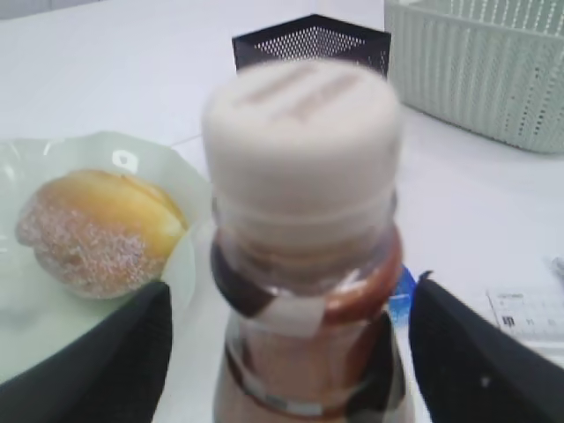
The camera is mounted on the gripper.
how far away is point (43, 307) from the camera in this shot
Measure in centimetres. Just the number. 24.9
camera to point (29, 235) distance pls
Measure in centimetres. Just the number. 21.5
State how much farther from the camera point (467, 280) is than point (97, 217). Measure in centimetres. Just the number. 3.9
